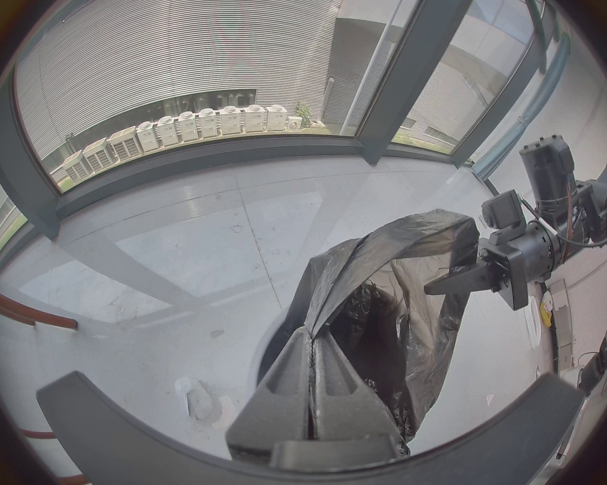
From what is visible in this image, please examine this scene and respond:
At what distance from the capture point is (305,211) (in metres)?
0.546

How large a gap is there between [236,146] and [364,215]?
535 mm

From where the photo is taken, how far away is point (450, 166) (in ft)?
4.201

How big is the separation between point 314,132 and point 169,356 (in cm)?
90.9

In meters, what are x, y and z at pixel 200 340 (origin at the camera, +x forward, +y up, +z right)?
(0.314, -0.217, -0.230)

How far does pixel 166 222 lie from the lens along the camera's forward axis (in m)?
0.415

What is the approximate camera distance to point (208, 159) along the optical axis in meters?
0.510

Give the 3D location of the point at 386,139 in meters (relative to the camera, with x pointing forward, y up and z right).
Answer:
(0.662, 0.472, 0.379)

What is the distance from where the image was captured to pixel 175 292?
345mm

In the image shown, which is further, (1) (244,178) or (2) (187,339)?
(1) (244,178)

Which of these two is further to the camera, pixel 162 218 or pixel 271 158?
pixel 271 158

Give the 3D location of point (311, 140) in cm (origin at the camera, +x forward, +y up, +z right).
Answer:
(67.4, 44.5, 3.1)

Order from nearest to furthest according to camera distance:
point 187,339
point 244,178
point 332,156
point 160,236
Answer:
point 187,339 → point 160,236 → point 244,178 → point 332,156

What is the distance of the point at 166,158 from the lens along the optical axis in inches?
17.88

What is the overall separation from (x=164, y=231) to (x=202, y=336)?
1.005 feet

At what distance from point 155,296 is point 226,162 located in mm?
484

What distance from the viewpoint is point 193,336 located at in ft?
1.028

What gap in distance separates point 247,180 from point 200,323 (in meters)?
0.458

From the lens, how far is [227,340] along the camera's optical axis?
0.330 metres

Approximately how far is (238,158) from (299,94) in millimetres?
333

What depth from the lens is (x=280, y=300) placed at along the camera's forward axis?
402mm

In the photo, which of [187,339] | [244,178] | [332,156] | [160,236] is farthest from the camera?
[332,156]
